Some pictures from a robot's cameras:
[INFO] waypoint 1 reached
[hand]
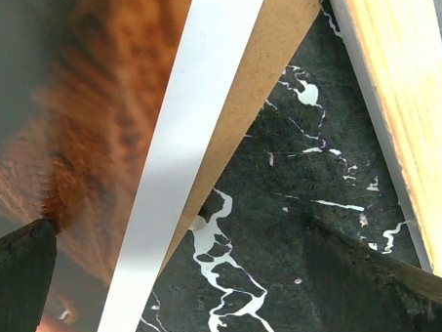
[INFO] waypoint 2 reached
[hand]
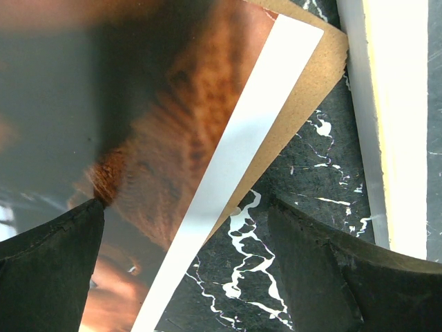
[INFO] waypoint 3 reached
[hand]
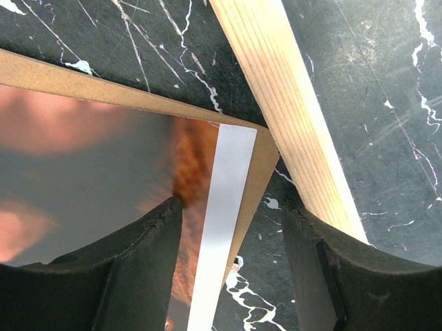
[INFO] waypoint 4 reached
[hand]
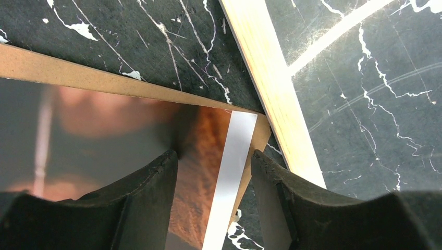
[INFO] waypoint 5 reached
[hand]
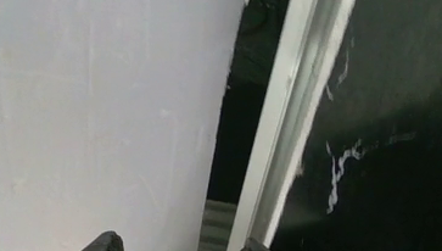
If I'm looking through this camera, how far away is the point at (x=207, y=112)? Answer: I'd estimate 22.2cm.
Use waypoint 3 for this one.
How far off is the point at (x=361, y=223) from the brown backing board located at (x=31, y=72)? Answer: About 16.6cm apart.
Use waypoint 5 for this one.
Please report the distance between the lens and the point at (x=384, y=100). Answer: 9.8cm, roughly.
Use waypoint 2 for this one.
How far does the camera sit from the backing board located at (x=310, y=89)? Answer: Somewhere near 11.1cm.
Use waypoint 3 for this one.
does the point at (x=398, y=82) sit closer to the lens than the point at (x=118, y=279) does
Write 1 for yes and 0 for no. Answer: 0
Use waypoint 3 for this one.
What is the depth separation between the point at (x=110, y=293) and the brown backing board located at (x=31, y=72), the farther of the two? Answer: It's 5.7cm farther away.
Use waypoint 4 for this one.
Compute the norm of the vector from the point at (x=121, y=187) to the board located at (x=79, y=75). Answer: It's about 7.8cm.
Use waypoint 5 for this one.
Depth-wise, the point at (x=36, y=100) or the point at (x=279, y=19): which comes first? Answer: The point at (x=36, y=100) is closer to the camera.
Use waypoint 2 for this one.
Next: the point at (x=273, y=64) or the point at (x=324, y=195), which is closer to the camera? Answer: That would be the point at (x=273, y=64).
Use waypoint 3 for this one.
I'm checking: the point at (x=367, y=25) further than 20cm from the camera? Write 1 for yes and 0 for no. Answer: 0
